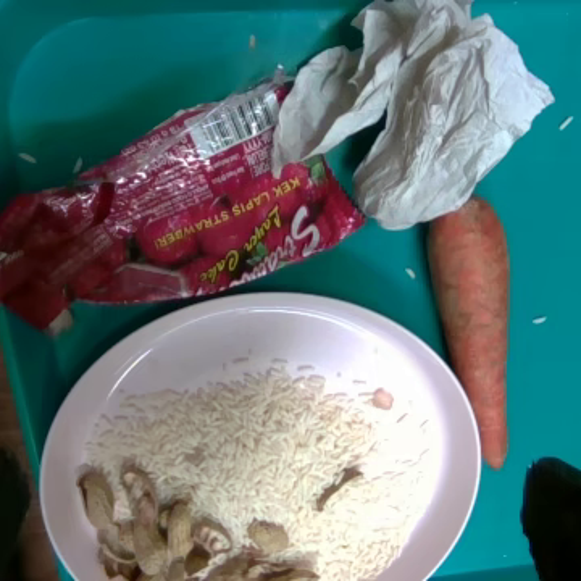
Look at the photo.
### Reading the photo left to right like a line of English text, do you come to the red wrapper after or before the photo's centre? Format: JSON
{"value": "before"}

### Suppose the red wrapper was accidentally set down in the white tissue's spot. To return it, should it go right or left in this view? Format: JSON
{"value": "left"}

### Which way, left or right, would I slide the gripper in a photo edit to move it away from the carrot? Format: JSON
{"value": "left"}

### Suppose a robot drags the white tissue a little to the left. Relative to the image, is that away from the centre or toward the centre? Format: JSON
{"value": "toward the centre"}

